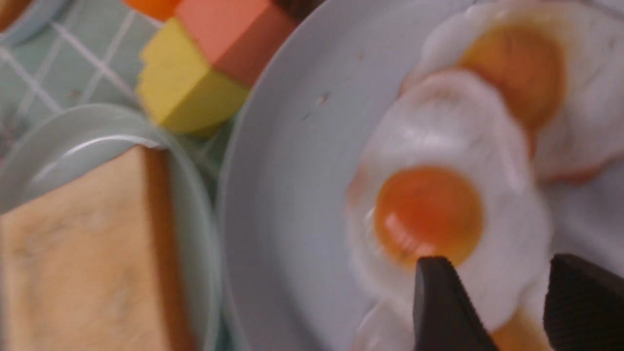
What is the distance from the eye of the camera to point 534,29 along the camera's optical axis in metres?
0.16

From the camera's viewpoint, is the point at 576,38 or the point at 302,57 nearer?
the point at 576,38

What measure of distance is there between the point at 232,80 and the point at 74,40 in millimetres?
153

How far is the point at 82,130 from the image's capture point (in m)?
0.27

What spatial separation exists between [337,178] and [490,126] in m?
0.07

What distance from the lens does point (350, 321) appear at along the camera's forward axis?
18.5 cm

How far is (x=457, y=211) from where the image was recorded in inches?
5.91

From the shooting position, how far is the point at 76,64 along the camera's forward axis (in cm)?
28.5

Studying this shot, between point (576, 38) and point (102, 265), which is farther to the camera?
point (102, 265)

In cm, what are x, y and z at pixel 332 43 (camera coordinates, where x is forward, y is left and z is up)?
(20.0, -0.5, 6.3)

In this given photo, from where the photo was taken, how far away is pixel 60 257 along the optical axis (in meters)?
0.23

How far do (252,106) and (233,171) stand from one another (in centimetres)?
3.1

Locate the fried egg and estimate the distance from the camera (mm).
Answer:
(451, 206), 151 mm

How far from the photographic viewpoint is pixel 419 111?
16.4 cm

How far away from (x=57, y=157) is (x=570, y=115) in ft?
0.92

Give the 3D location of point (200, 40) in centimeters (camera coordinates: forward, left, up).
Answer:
(19.5, 5.3, 6.3)

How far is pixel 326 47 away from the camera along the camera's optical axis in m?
0.20

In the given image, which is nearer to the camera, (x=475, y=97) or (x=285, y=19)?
(x=475, y=97)
